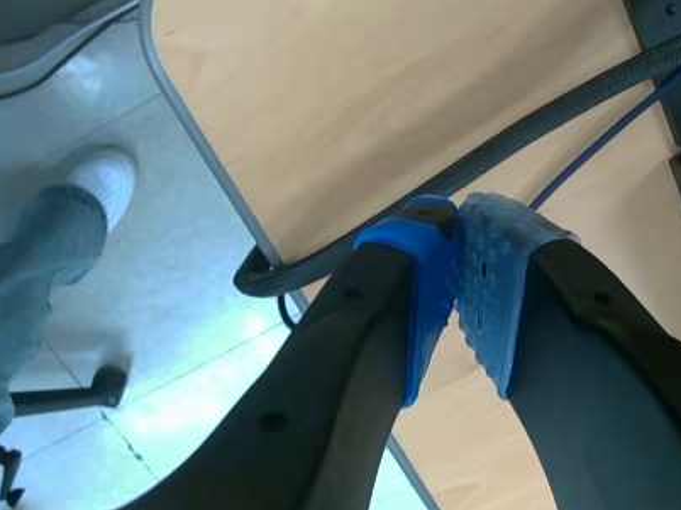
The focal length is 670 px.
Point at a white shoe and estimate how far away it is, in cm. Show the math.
Location: (107, 171)
Edge pixels: (87, 155), (128, 202)
Span in pixels = √((128 − 87)² + (202 − 155)²) = 62 px
Physical span ≈ 9.8 cm
Depth = focal length × physical span / span in pixels = 670 × 9.8 / 62 = 105.9 cm
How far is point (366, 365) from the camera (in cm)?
8.5
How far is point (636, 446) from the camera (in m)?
0.08
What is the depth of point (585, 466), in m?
0.09
